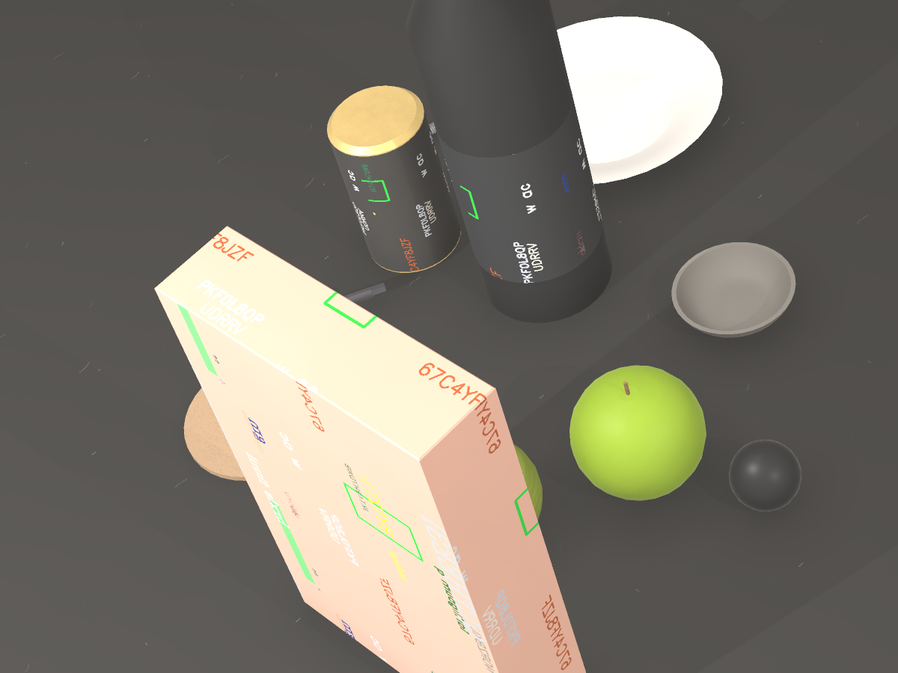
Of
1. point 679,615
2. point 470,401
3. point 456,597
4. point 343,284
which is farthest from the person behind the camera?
point 343,284

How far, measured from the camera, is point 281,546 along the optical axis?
4.094ft

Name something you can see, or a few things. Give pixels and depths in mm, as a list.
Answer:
- box [373, 468]: 1028 mm
- can [394, 178]: 1392 mm

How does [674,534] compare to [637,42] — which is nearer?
[674,534]

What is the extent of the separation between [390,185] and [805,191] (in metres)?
0.283

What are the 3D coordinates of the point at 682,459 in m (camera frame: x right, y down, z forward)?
(0.138, 0.073, 1.249)

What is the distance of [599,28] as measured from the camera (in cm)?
156.1

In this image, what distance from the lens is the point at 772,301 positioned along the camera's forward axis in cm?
136.8

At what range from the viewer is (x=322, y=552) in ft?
3.916

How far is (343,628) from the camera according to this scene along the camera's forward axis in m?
1.273

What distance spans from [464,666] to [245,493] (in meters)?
0.273

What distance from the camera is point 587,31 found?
1562 mm

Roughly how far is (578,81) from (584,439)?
1.260ft

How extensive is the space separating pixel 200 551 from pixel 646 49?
0.502 m

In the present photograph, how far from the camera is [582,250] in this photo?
1373 mm

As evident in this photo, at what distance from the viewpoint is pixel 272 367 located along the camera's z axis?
1.034 metres

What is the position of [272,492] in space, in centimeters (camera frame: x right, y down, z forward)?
(-9.9, 8.7, 118.5)

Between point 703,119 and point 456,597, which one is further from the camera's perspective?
point 703,119
